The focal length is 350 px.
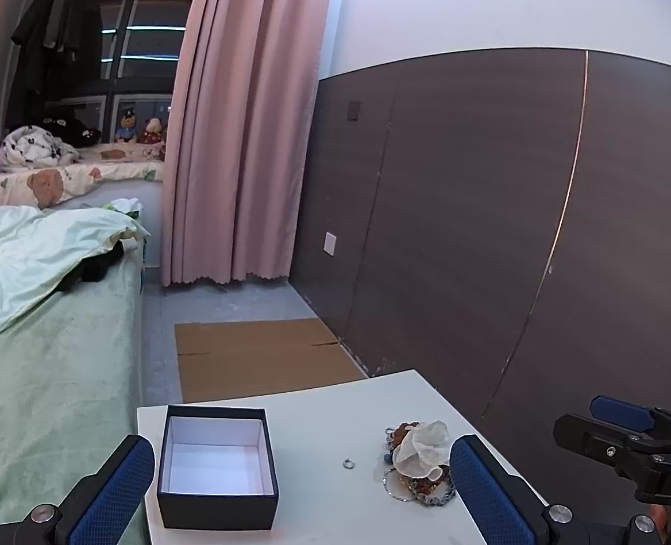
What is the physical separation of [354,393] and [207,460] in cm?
24.5

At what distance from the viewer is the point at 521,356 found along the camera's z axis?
0.76 meters

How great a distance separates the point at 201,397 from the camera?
1035 mm

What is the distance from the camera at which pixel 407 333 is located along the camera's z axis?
1150 millimetres

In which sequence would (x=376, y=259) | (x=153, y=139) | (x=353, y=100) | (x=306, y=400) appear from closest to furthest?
(x=306, y=400) < (x=376, y=259) < (x=353, y=100) < (x=153, y=139)

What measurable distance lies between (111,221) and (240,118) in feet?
3.18

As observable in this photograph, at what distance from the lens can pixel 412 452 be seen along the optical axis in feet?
1.10

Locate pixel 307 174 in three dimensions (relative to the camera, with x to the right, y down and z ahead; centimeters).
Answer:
(-14.5, -54.0, 188.1)

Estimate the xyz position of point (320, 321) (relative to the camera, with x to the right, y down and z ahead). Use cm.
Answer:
(-7.0, 23.8, 169.4)

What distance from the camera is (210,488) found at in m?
0.29

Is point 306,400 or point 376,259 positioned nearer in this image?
point 306,400

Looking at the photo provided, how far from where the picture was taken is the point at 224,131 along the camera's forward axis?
154.1 cm

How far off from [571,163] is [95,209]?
119.0cm

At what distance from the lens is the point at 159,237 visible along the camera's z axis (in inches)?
64.13

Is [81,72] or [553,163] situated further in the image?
[81,72]

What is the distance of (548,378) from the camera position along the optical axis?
26.85 inches

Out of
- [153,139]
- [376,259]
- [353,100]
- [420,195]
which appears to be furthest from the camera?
[153,139]

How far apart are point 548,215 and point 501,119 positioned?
0.30 meters

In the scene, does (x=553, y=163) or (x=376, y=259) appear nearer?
(x=553, y=163)

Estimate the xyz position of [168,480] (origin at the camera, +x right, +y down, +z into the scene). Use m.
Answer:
(-0.159, 0.195, 0.266)

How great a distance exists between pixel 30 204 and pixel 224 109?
3.549 feet

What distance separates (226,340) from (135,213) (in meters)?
0.66

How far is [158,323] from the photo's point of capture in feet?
4.60
